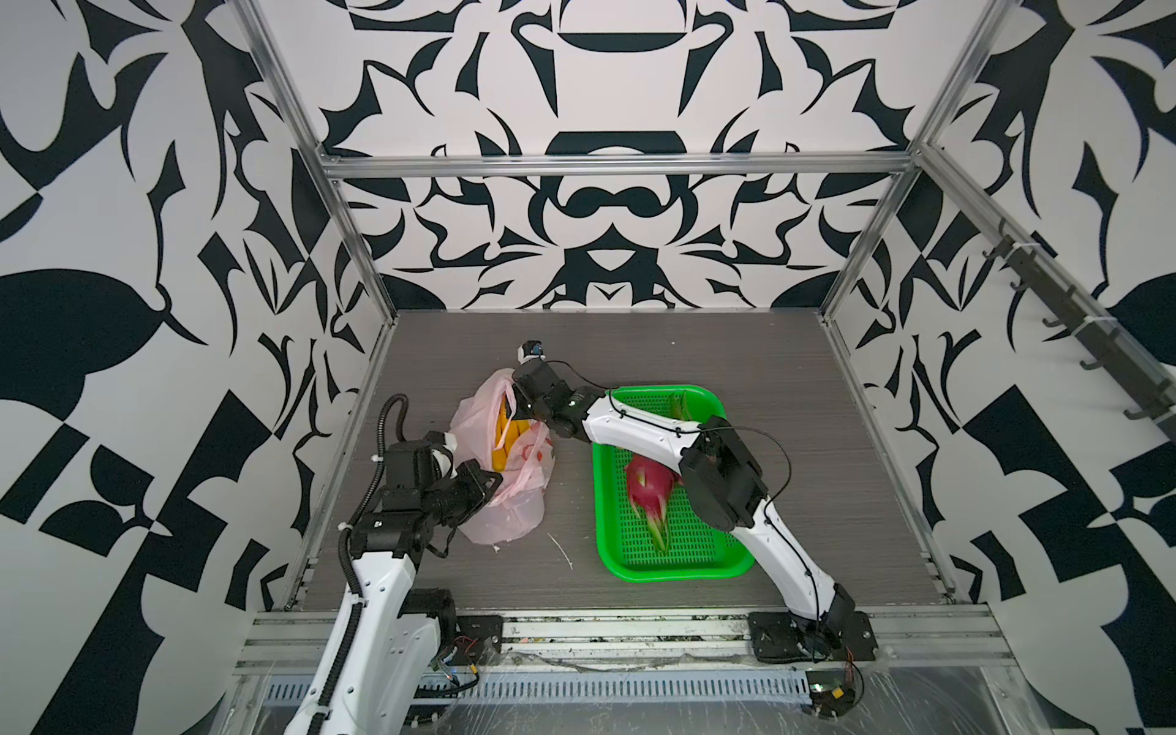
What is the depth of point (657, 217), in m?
1.081
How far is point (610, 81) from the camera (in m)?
0.856
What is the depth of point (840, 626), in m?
0.653
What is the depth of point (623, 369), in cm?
111.5
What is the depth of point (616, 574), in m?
0.738
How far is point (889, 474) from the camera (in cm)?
97.7
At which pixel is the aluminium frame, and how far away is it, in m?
(969, 642), 0.762 m
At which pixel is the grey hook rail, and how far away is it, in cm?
(1117, 356), 56.1 cm
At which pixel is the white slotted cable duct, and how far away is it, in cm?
(550, 686), 71.7 cm
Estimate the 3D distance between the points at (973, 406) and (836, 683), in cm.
50.7
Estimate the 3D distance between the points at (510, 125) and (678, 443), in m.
0.704
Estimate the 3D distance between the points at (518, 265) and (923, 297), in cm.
89.6
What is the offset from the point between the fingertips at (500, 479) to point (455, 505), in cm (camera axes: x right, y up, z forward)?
-4.2, -0.6, -12.5
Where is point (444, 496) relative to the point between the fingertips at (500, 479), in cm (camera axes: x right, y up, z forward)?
-5.5, 1.0, -13.6
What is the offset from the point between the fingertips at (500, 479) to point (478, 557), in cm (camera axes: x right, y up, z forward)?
-4.9, -15.5, 4.5
